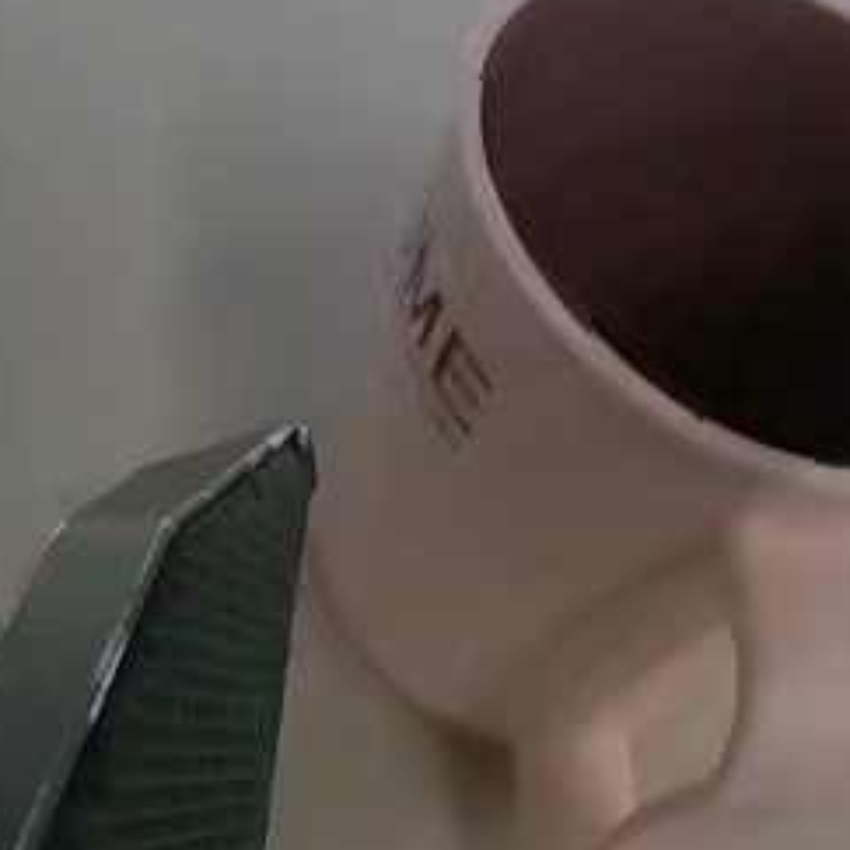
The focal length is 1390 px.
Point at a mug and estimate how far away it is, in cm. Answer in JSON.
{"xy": [564, 484], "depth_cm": 15.8}
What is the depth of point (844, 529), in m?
0.155
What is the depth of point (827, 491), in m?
0.146
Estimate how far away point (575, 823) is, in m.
0.191
